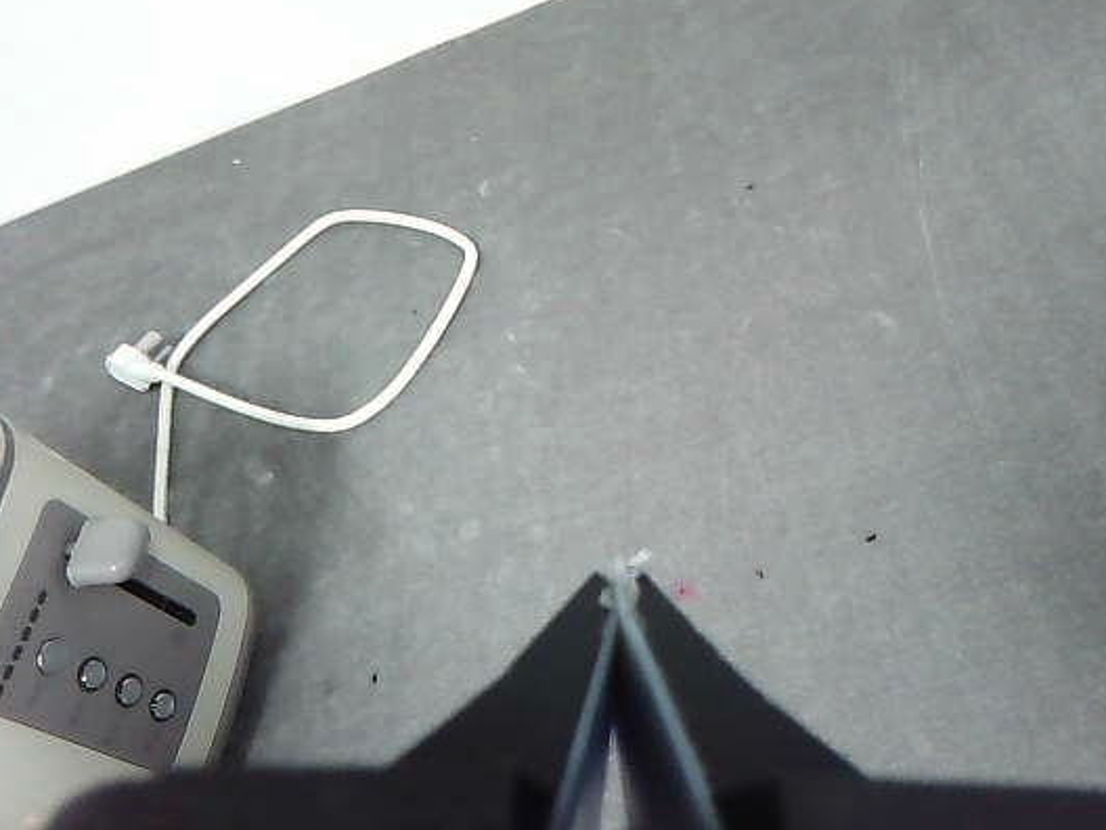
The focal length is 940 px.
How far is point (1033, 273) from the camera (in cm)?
46.4
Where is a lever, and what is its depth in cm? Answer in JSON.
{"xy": [107, 550], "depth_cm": 36.9}
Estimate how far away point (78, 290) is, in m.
0.72
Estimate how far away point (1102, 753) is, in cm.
34.6
